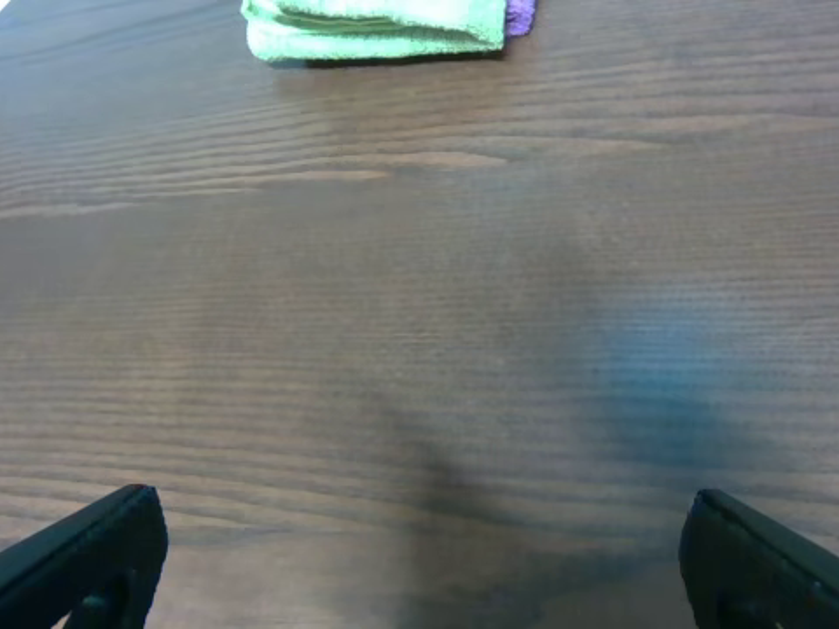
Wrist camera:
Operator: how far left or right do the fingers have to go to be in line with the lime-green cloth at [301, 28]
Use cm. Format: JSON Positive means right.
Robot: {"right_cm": -7.0}
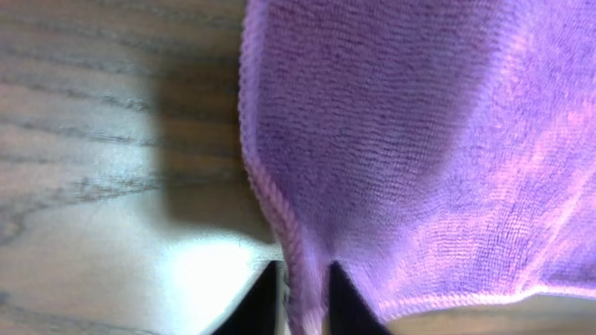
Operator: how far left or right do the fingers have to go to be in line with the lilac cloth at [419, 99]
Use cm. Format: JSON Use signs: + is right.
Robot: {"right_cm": 3.7}
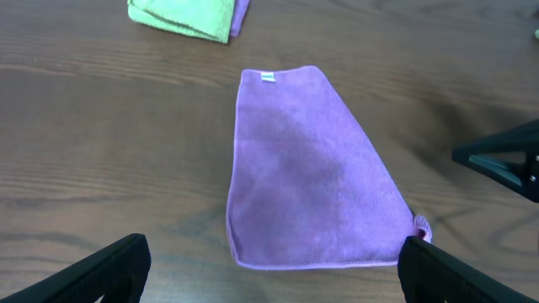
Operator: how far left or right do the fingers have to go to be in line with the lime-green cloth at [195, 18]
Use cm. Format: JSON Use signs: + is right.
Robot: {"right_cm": -11.8}
